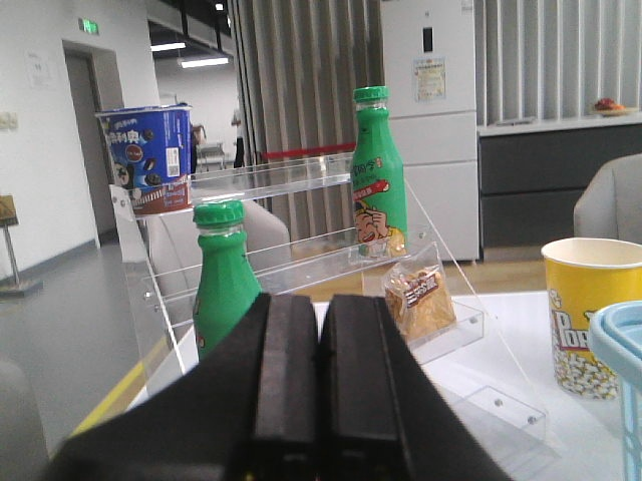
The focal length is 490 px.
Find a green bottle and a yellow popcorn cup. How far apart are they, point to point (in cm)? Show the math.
Green bottle: at (228, 286), depth ≈ 41.5 cm
Yellow popcorn cup: at (594, 275), depth ≈ 55.5 cm
Gap in the image plane ≈ 38.4 cm
Depth gap = 55.5 − 41.5 = 14.0 cm
Total distance = √(gap in the image plane² + depth gap²) = √(38.4² + 14.0²) = 40.9 cm
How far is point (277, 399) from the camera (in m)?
0.078
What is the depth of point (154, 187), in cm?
49.2
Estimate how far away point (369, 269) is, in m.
0.592
